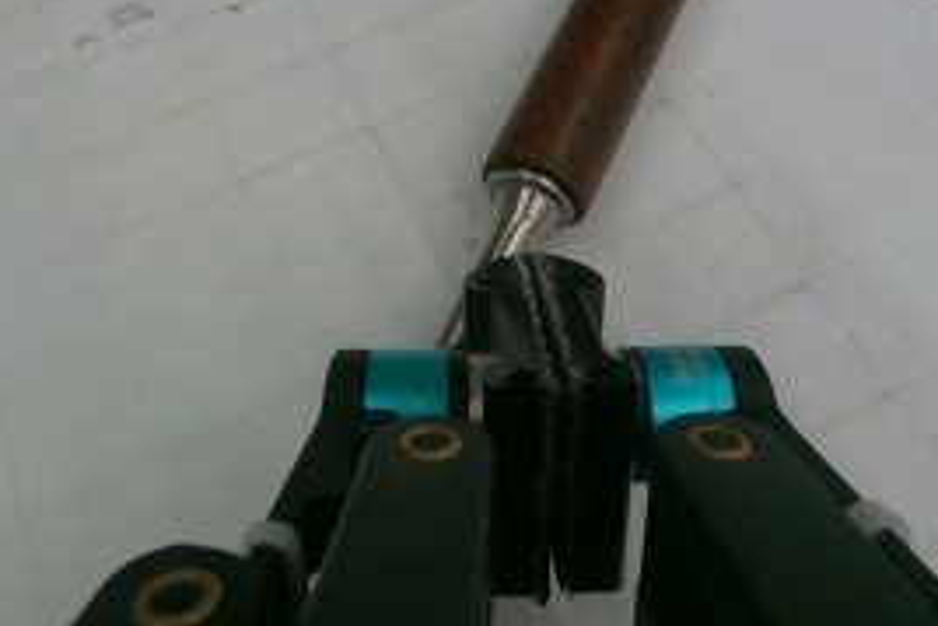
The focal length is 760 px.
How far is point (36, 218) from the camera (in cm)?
12.8
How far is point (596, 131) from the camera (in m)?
0.100
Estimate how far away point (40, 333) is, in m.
0.119
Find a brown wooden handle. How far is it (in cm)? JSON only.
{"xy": [579, 99], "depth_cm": 10.0}
